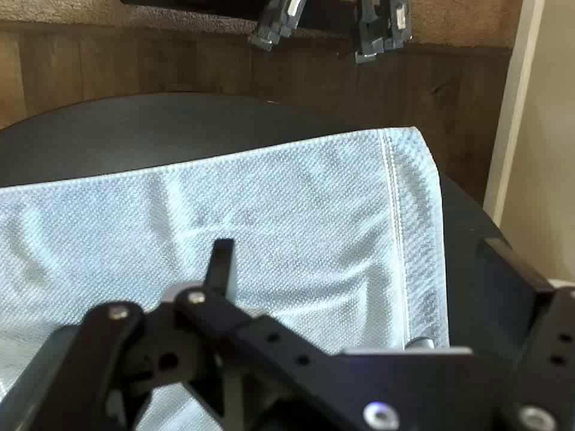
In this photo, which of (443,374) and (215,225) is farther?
(215,225)

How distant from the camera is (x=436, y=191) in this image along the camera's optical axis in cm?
52.1

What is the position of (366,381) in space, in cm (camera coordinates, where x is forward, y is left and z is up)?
(8.1, -1.5, -3.1)

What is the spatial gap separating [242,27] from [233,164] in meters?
0.71

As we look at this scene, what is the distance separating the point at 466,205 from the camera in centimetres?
56.2

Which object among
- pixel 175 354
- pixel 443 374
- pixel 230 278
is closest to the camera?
pixel 443 374

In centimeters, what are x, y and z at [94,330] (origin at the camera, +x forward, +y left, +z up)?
(10.1, 4.5, -2.7)

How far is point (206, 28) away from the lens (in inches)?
41.87

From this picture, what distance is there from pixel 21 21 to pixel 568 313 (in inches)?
47.63

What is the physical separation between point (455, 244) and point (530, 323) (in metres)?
0.47

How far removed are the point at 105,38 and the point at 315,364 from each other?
113.5cm

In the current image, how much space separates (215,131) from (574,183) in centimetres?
91.5

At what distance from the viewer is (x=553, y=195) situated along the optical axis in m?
1.08

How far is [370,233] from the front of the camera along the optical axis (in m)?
0.56

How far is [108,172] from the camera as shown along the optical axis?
0.48 metres

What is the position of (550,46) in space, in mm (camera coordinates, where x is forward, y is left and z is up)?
(1073, -629, 404)

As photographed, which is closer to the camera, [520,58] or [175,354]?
[175,354]

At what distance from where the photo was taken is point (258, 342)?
3.61 inches

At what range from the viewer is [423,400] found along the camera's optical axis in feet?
0.28

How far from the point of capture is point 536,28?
1.10 meters

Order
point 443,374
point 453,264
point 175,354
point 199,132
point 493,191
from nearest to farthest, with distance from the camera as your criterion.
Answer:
point 443,374
point 175,354
point 199,132
point 453,264
point 493,191

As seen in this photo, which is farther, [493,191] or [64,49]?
[493,191]

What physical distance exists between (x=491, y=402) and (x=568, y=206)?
1140 millimetres
